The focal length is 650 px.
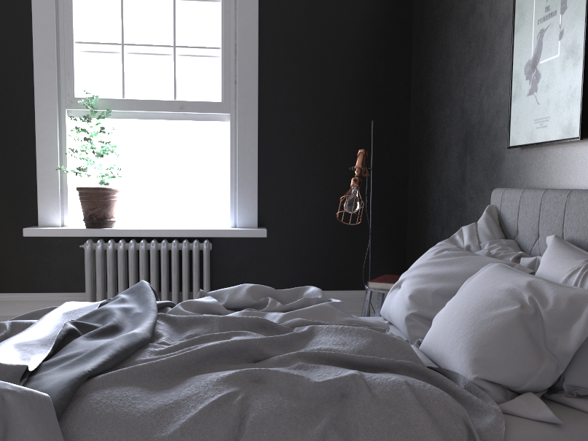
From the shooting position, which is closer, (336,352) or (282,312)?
(336,352)

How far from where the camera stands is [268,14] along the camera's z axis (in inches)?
227

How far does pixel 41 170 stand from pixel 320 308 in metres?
3.59

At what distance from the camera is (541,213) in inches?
116

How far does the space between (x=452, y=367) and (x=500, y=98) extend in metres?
2.18

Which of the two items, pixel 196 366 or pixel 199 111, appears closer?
pixel 196 366

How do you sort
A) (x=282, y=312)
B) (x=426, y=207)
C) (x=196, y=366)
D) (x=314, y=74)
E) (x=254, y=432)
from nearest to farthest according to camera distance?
(x=254, y=432) < (x=196, y=366) < (x=282, y=312) < (x=426, y=207) < (x=314, y=74)

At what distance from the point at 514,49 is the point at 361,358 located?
2203mm

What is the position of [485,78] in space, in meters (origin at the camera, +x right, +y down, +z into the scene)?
(1.22, -0.91, 4.11)

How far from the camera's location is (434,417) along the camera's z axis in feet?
6.15

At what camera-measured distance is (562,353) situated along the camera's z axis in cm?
203

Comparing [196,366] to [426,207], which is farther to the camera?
[426,207]

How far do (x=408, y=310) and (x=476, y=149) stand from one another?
1.74 m

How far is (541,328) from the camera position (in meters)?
2.10

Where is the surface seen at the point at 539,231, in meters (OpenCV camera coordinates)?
(1.15, 0.05, 2.97)

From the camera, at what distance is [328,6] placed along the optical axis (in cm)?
580

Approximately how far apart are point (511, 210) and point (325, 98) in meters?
2.87

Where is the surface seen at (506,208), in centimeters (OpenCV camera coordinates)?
(112, -7, 335)

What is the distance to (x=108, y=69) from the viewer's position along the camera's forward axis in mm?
5587

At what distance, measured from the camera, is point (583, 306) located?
1995mm

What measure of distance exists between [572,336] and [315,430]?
88 centimetres

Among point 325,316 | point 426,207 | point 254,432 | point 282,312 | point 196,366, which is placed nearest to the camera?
point 254,432

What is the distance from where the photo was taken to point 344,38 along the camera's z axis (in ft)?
19.1
